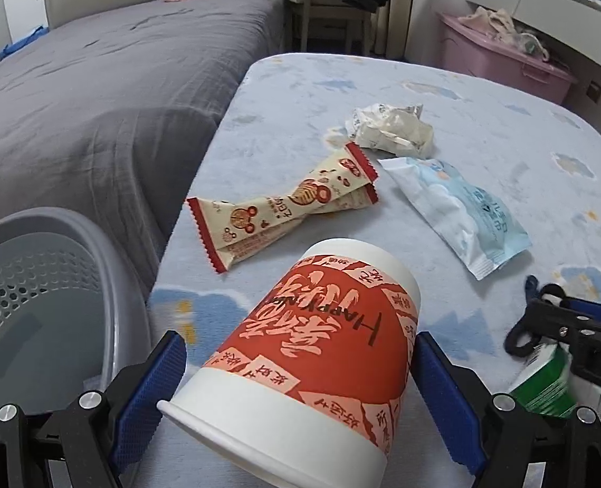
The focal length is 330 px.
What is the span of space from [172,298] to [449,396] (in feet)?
0.50

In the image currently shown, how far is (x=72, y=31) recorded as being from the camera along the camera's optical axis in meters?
1.08

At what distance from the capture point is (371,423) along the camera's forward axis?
70mm

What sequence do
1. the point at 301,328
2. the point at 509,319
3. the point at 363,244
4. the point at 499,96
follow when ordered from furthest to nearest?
the point at 499,96 > the point at 509,319 > the point at 363,244 > the point at 301,328

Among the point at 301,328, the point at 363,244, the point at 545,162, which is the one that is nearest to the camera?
the point at 301,328

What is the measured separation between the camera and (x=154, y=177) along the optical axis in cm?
29.3

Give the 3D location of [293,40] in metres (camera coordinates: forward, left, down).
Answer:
(1.374, 0.035, -1.005)

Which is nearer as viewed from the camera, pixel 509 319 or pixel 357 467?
pixel 357 467

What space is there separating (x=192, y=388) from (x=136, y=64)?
1.496 feet

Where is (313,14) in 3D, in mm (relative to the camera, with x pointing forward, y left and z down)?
(1232, -61, -1067)

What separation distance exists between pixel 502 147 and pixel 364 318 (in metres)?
0.34

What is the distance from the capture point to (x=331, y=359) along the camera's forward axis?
78 millimetres

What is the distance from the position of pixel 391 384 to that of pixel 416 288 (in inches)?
1.72

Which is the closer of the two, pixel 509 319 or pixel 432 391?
pixel 432 391

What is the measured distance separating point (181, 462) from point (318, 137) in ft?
0.90

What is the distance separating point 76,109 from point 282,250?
31.2 centimetres

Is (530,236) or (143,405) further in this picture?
(530,236)

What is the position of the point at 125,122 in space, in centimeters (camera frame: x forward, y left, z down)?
(27.6, 17.6, -12.4)

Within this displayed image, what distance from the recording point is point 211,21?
59.6 centimetres

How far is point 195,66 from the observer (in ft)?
1.17

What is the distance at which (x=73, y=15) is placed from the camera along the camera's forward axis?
1461mm

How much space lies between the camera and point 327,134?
298mm

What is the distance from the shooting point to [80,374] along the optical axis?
314 mm
